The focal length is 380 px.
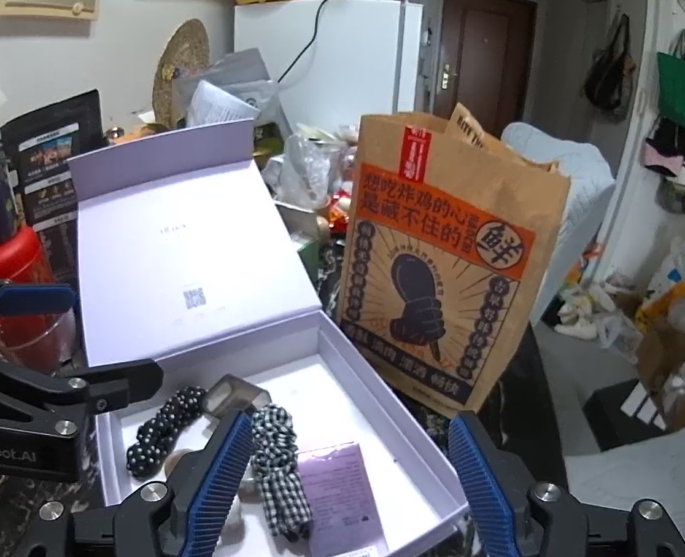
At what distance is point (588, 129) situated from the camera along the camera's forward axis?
190.5cm

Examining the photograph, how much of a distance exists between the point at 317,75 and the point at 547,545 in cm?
104.3

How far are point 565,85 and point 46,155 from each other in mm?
3123

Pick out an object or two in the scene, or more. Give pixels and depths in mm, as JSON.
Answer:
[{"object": "black polka-dot scrunchie", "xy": [162, 428], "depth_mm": 265}, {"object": "brown paper bag", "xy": [439, 264], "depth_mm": 271}, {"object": "checked scrunchie", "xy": [280, 464], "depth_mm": 217}, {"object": "purple packet", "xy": [342, 493], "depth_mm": 220}, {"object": "grey square case", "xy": [234, 395], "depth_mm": 286}, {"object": "open lilac box", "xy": [364, 387], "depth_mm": 304}]

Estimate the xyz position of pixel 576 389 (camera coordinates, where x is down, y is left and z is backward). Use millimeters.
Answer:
(425, -938, -1258)

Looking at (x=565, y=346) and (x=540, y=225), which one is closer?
(x=540, y=225)

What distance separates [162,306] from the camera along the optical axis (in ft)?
1.02

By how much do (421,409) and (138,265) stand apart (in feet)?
0.99

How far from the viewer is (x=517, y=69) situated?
3019mm

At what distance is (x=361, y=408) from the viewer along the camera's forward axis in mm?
316

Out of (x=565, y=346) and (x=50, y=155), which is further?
(x=565, y=346)

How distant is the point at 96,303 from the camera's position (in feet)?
0.97

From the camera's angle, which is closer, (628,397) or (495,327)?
(495,327)

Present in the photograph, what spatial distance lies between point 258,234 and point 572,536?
366 mm

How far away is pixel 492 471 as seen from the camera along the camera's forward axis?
3.28 inches

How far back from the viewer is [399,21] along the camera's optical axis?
0.80 meters

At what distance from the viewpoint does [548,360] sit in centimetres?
140.6

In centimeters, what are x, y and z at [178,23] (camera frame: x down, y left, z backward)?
(-65.4, 41.2, -73.1)
